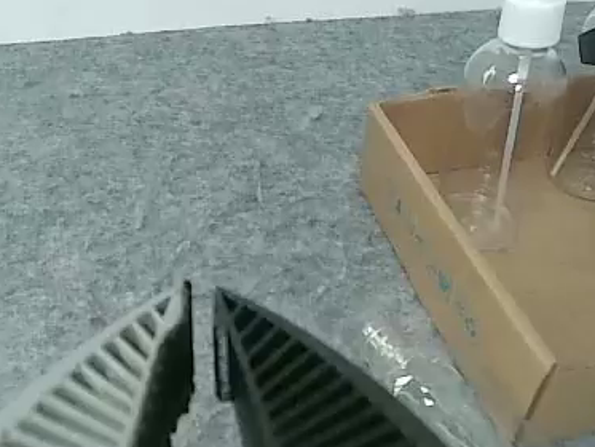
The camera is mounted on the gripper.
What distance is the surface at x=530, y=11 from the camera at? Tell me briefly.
26.4 centimetres from the camera.
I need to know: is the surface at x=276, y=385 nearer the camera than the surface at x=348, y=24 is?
yep
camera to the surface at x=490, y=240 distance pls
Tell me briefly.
34.7 centimetres or so.
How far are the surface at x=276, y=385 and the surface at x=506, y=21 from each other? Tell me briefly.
About 21.1 centimetres, straight-line.
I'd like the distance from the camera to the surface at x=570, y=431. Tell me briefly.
Close to 27.1 centimetres.
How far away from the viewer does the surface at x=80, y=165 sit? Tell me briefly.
Depth: 37.7 centimetres.
